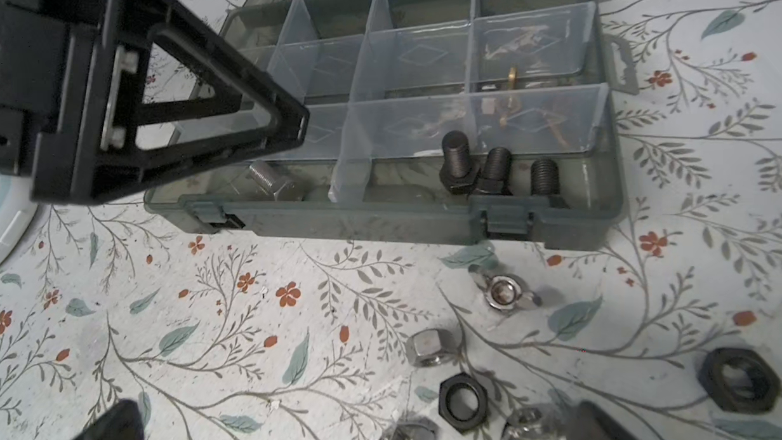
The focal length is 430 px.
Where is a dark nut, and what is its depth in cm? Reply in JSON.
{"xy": [740, 377], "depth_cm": 19.3}
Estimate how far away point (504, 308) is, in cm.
23.3
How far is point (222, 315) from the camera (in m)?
0.291
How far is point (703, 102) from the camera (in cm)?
26.5
